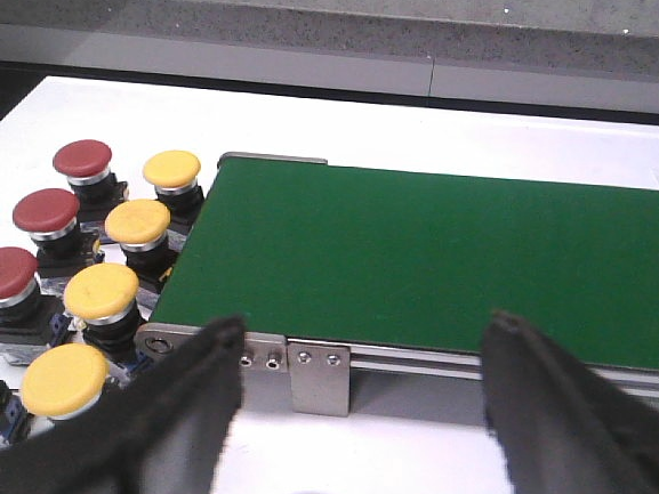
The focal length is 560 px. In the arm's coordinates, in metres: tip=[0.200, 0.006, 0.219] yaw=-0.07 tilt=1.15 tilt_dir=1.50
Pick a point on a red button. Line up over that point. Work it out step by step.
Red button: pixel (82, 158)
Going straight down, the gripper lands: below the picture
Error right in the picture ~ -0.189 m
Error up in the picture ~ 0.250 m
Picture right, in the arm's axes = (cos(yaw), sin(yaw)) = (cos(-0.07), sin(-0.07)) = (0.998, -0.070)
Picture up, in the arm's axes = (-sin(yaw), cos(yaw)) = (0.070, 0.998)
Move = error right * picture right + error up * picture up = -0.189 * (0.998, -0.070) + 0.250 * (0.070, 0.998) = (-0.171, 0.263) m
Goal = tip + move = (0.200, 0.006) + (-0.171, 0.263) = (0.029, 0.269) m
Distance to move = sqrt((-0.171)**2 + 0.263**2) = 0.314 m
Lined up before the move (within 0.02 m)? 0.314 >= 0.02, so no
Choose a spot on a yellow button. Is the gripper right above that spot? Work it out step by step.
Yellow button: pixel (64, 379)
Going straight down, the gripper lands: below the picture
Error right in the picture ~ -0.135 m
Error up in the picture ~ 0.080 m
Picture right, in the arm's axes = (cos(yaw), sin(yaw)) = (cos(-0.07), sin(-0.07)) = (0.998, -0.070)
Picture up, in the arm's axes = (-sin(yaw), cos(yaw)) = (0.070, 0.998)
Move = error right * picture right + error up * picture up = -0.135 * (0.998, -0.070) + 0.080 * (0.070, 0.998) = (-0.129, 0.089) m
Goal = tip + move = (0.200, 0.006) + (-0.129, 0.089) = (0.071, 0.095) m
Distance to move = sqrt((-0.129)**2 + 0.089**2) = 0.157 m
Lined up (within 0.02 m)? 0.157 >= 0.02, so no
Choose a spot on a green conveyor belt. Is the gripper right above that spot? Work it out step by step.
Green conveyor belt: pixel (321, 251)
Going straight down, the gripper lands: below the picture
Error right in the picture ~ -0.021 m
Error up in the picture ~ 0.174 m
Picture right, in the arm's axes = (cos(yaw), sin(yaw)) = (cos(-0.07), sin(-0.07)) = (0.998, -0.070)
Picture up, in the arm's axes = (-sin(yaw), cos(yaw)) = (0.070, 0.998)
Move = error right * picture right + error up * picture up = -0.021 * (0.998, -0.070) + 0.174 * (0.070, 0.998) = (-0.009, 0.175) m
Goal = tip + move = (0.200, 0.006) + (-0.009, 0.175) = (0.191, 0.181) m
Distance to move = sqrt((-0.009)**2 + 0.175**2) = 0.175 m
Lined up (within 0.02 m)? 0.175 >= 0.02, so no
